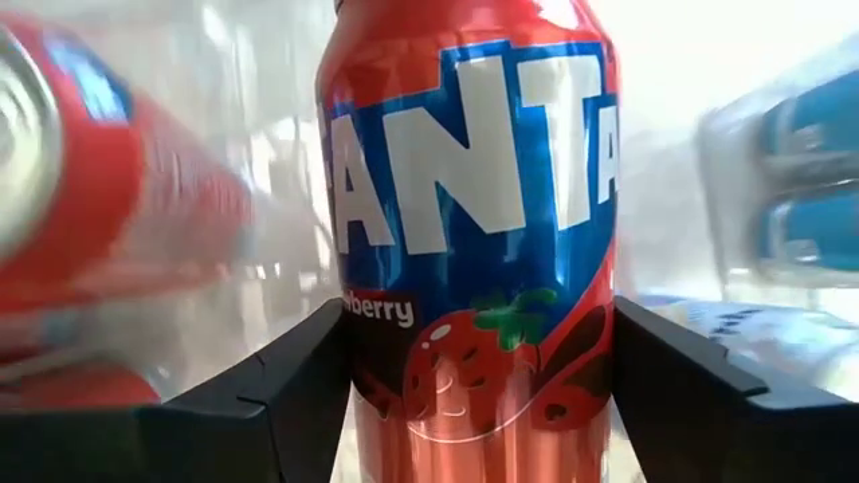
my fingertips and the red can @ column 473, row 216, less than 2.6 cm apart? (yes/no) no
